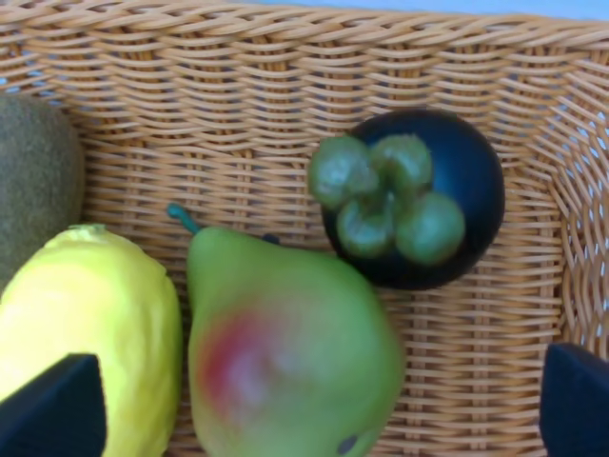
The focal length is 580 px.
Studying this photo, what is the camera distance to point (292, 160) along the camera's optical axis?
273 mm

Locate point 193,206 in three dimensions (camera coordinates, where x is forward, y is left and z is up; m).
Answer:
(0.268, 0.053, 0.012)

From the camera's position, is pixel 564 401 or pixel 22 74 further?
pixel 22 74

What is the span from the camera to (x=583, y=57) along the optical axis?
214 mm

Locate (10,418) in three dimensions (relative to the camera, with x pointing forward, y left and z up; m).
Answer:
(0.090, 0.046, -0.029)

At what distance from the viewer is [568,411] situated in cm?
10.8

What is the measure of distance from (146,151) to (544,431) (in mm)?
213

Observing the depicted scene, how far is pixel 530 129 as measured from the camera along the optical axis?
249 millimetres

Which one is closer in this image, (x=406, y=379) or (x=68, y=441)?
(x=68, y=441)

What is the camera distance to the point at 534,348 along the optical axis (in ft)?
0.84

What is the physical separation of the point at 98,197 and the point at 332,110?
0.376 ft

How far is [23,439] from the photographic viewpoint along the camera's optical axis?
0.293 feet

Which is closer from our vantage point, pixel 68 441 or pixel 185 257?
pixel 68 441

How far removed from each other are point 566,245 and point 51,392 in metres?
0.23

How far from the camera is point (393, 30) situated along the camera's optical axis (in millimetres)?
208

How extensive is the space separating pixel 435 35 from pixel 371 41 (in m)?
0.02

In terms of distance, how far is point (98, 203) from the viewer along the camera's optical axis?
266mm
